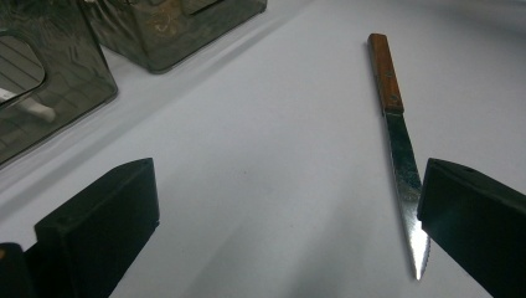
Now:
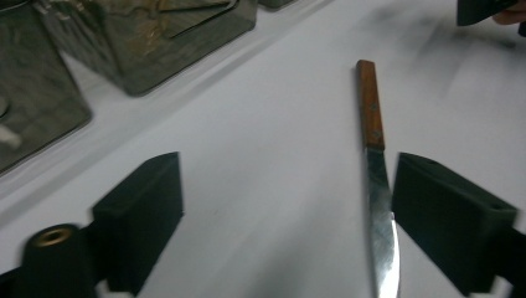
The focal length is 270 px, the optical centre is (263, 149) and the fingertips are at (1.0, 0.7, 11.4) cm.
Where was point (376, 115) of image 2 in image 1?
[392, 82]
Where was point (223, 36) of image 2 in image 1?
[237, 17]
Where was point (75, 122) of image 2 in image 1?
[102, 97]
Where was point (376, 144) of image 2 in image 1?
[395, 107]
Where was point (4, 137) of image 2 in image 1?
[38, 109]
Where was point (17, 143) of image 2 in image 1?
[52, 116]
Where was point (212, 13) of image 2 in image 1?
out of view
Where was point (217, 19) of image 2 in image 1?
out of view
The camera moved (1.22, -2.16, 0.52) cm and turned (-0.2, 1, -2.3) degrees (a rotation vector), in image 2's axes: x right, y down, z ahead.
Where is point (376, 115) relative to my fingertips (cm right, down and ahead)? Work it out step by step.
In image 1: (392, 82)
Lens distortion: small
Without the rotation = (392, 82) rotated by (0.2, -1, 2.3) degrees = (389, 87)
Parallax in y = 87 − 115 = -28 px
Pixels from centre = 87 − 149 = -62 px
Depth = (focal length × move down − pixels from centre × move ahead) / parallax = (270 × (-2.16) − (-62) × 0.52) / (-28) = (-583.2 − (-32.24)) / (-28) = -550.96 / (-28) = 19.7 cm
Right of the camera = (x − centre x) × depth / focal length = (376 − 263) × 19.7 / 270 = 8.2 cm
Down from the camera = (y − centre y) × depth / focal length = (115 − 149) × 19.7 / 270 = -2.5 cm
From the fingertips = (right, down, depth) − fingertips = (8.2, -2.5, 19.7) − (1.0, 0.7, 11.4) = (7.2, -3.2, 8.3) cm
Is that point where the fingertips would close? no
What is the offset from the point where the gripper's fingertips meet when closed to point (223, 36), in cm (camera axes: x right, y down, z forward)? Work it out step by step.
In image 1: (237, 17)
Lens distortion: small
Without the rotation = (237, 17) rotated by (0.2, -1, 2.3) degrees = (238, 15)
Parallax in y = 15 − 36 = -21 px
Pixels from centre = 15 − 149 = -134 px
Depth = (focal length × move down − pixels from centre × move ahead) / parallax = (270 × (-2.16) − (-134) × 0.52) / (-21) = (-583.2 − (-69.68)) / (-21) = -513.52 / (-21) = 24.5 cm
Right of the camera = (x − centre x) × depth / focal length = (223 − 263) × 24.5 / 270 = -3.6 cm
Down from the camera = (y − centre y) × depth / focal length = (36 − 149) × 24.5 / 270 = -10.3 cm
From the fingertips = (right, down, depth) − fingertips = (-3.6, -10.3, 24.5) − (1.0, 0.7, 11.4) = (-4.6, -11.0, 13.1) cm
Is that point where the fingertips would close? no
